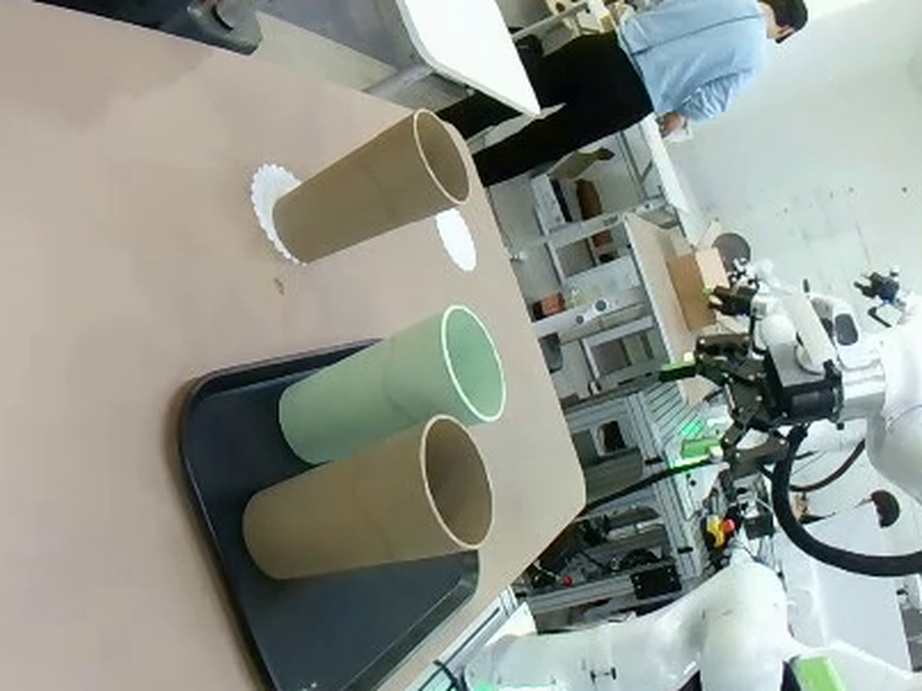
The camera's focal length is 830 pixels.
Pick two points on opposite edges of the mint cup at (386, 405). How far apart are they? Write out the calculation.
True span ≈ 17.1 cm
Endpoints: (296, 449), (496, 352)
Span in the image = √((496 − 296)² + (449 − 352)²) = 222 px
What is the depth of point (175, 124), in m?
0.591
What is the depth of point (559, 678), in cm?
106.6
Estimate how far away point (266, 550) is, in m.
0.556
